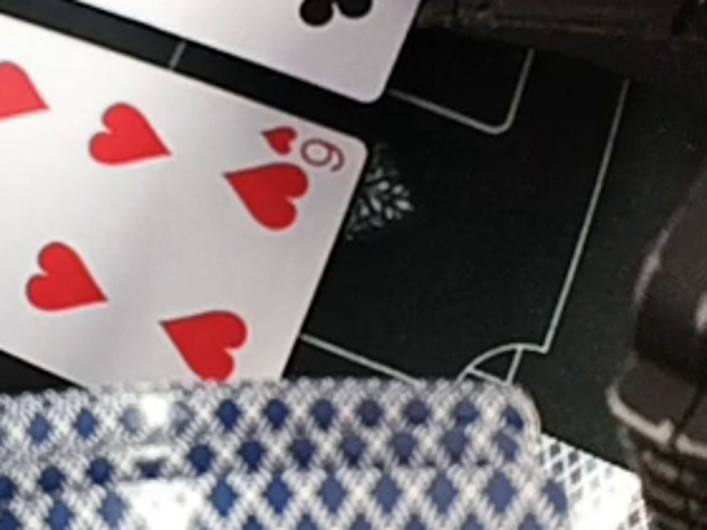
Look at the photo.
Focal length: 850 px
distance from camera to the surface at (556, 135) (centimeters): 16
Euclidean distance the surface at (516, 425) to the surface at (155, 319) (centimeters): 10
distant one of the surface at (231, 23), the surface at (516, 425): surface at (231, 23)
